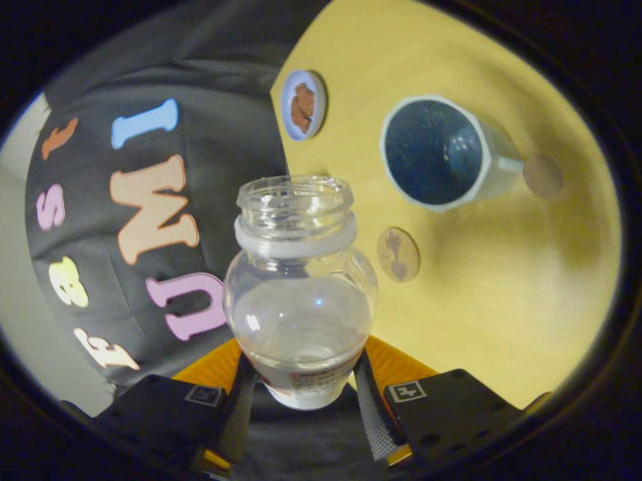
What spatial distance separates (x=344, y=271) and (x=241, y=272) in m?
0.039

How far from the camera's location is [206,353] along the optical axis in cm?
69.1

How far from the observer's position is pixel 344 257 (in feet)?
0.266

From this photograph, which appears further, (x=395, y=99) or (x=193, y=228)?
(x=193, y=228)

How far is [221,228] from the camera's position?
668 mm

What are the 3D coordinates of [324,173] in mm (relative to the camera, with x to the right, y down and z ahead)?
(9, -163, 443)

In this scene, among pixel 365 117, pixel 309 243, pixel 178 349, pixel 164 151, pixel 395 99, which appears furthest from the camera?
pixel 178 349

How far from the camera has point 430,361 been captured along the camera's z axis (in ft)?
0.927

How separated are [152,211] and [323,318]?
0.752m

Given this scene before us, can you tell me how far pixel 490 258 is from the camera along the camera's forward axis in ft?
0.570

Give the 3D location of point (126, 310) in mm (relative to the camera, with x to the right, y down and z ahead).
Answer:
(-735, 298, 540)

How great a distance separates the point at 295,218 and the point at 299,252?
12 mm

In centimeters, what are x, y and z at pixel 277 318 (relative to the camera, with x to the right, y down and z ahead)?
(-1.5, 3.2, 7.4)

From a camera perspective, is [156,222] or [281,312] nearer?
[281,312]

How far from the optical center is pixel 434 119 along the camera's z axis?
0.122 meters

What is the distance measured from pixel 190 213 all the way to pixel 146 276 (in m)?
0.305

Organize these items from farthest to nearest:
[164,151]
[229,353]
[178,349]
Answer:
[178,349], [164,151], [229,353]

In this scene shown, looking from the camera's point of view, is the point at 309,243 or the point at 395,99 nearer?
the point at 309,243

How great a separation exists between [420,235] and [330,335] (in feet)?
0.745

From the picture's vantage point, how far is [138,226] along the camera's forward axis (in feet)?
1.783

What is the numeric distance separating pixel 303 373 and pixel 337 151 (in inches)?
15.49

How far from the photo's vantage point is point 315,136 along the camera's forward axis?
0.419 metres

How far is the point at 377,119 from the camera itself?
0.255m
